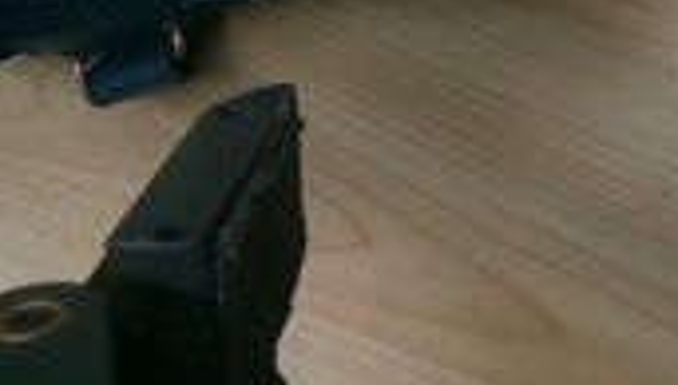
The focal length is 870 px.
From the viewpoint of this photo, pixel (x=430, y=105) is 17.1 centimetres away.
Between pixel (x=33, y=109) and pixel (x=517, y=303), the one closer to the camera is pixel (x=517, y=303).
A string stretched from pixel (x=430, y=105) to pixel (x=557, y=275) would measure 4.1 centimetres.
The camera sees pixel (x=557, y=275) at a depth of 16.2 centimetres.
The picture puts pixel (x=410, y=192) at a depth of 17.0 centimetres.
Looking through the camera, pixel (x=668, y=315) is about 15.6 centimetres away.
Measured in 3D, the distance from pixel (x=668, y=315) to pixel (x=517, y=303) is 2.8 centimetres.
